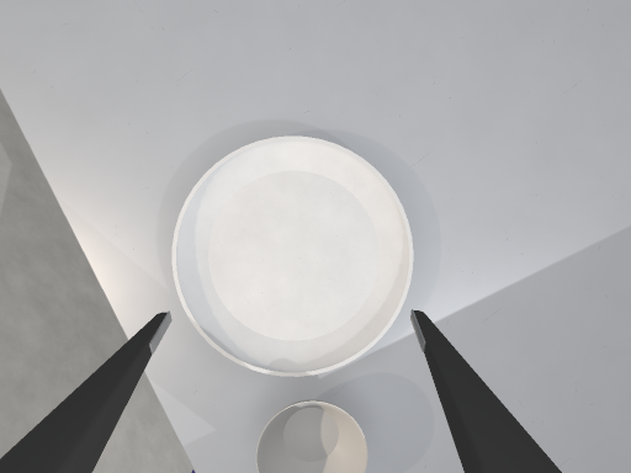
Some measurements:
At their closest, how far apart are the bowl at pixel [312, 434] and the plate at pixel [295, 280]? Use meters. approximately 0.023 m
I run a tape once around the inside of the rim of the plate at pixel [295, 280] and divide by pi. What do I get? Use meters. approximately 0.243 m
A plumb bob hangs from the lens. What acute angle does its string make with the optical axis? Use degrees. approximately 2 deg
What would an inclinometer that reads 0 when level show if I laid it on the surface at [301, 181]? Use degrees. approximately 0 deg
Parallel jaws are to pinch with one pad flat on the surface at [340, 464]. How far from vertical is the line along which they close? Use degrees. approximately 51 deg
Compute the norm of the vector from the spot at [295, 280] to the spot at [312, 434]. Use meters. approximately 0.170 m
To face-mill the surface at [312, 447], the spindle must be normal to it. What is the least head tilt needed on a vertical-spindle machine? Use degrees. approximately 0 deg
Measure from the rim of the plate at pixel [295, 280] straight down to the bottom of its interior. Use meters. approximately 0.015 m
